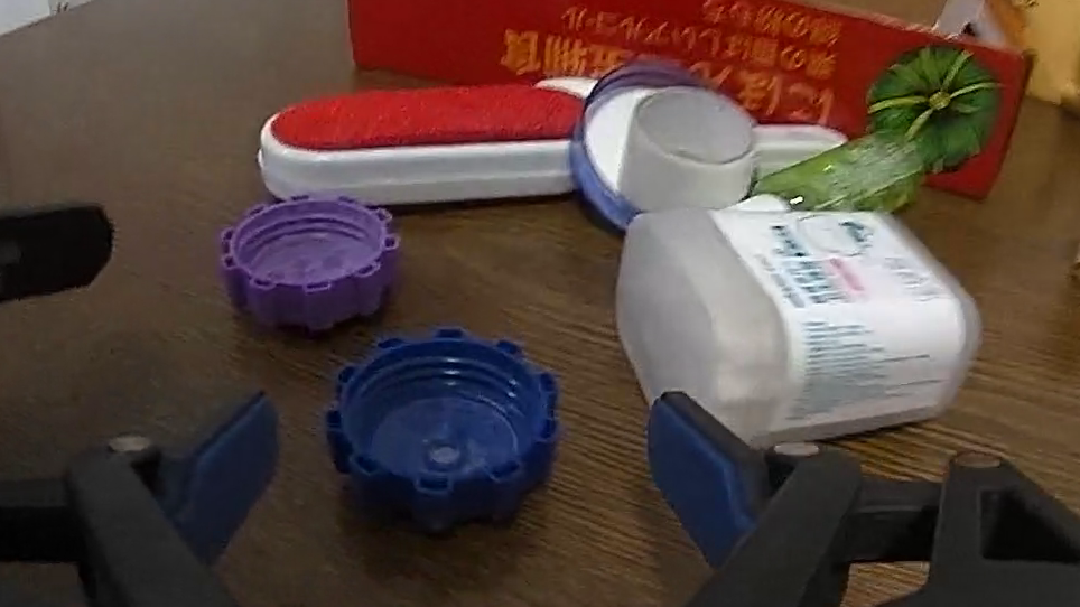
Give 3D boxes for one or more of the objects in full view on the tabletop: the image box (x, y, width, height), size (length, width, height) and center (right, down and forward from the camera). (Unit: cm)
1. blue plastic cap: [326, 328, 234, 204]; [5.2, 4.8, 2.2]; [-2.3, 3.4, 19.6] cm

